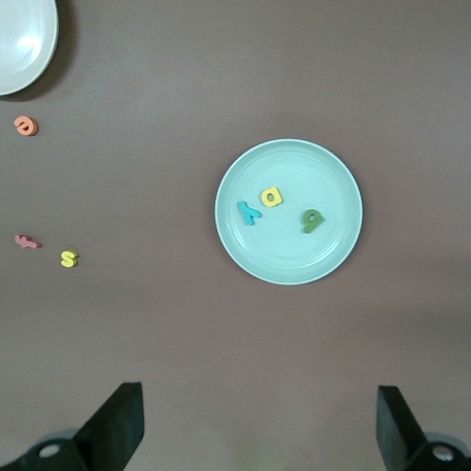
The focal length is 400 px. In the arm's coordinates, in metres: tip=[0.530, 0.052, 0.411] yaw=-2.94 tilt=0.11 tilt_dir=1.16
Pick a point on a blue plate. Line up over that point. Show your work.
Blue plate: pixel (263, 236)
Where the gripper would land: (298, 230)
Error right in the picture ≈ -0.050 m
Error up in the picture ≈ -0.008 m
Picture right, in the arm's axes = (cos(yaw), sin(yaw)) = (cos(-2.94), sin(-2.94)) = (-0.980, -0.200)
Picture up, in the arm's axes = (-sin(yaw), cos(yaw)) = (0.200, -0.980)
Move = error right · picture right + error up · picture up = -0.050 · (-0.980, -0.200) + (-0.008) · (0.200, -0.980) = (0.047, 0.018) m
New position = tip + move = (0.530, 0.052) + (0.047, 0.018) = (0.577, 0.070) m
Distance to move = √(0.047² + 0.018²) = 0.050 m
Already lined up (within 0.02 m)? 0.050 ≥ 0.02, so no
